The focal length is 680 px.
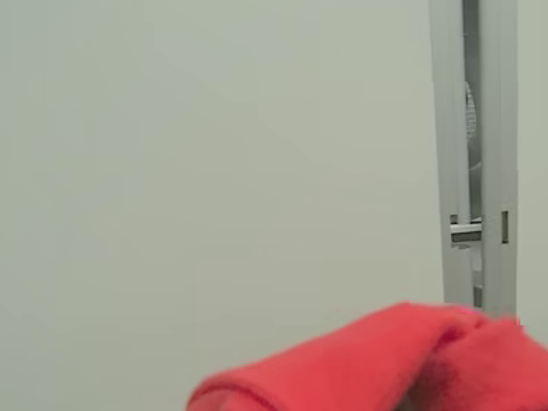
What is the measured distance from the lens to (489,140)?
69.8 centimetres

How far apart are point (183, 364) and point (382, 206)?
275 mm

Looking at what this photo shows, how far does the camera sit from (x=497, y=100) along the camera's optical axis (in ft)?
2.273

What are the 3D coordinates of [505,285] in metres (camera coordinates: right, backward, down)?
(0.252, -0.717, 0.086)

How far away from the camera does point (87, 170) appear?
0.715m

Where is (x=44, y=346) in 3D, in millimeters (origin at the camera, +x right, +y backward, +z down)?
(-247, -738, 153)

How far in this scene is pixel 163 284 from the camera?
0.728 m

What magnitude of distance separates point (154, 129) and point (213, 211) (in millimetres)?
99

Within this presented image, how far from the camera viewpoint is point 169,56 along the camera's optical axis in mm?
700

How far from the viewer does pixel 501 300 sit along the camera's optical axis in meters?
0.710

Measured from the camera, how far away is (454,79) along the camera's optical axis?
69.7 centimetres

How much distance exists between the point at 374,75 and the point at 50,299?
409 mm

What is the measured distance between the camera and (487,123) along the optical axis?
2.284 ft

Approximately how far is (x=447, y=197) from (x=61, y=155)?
0.397 meters

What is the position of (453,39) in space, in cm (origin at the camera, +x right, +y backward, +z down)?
(17.9, -69.2, -16.2)

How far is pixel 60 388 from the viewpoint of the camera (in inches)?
29.31

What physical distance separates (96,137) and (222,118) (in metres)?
0.128
